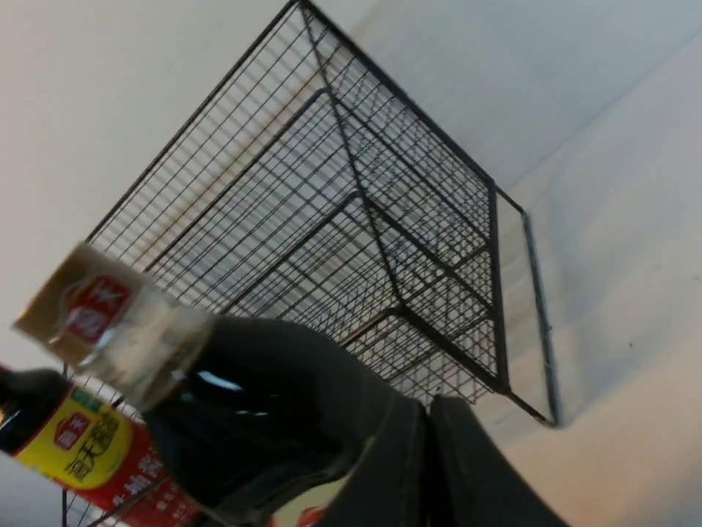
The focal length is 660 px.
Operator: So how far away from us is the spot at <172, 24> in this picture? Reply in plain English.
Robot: The camera sees the spot at <172, 24> at a depth of 0.558 metres.
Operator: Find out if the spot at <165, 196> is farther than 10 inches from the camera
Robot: Yes
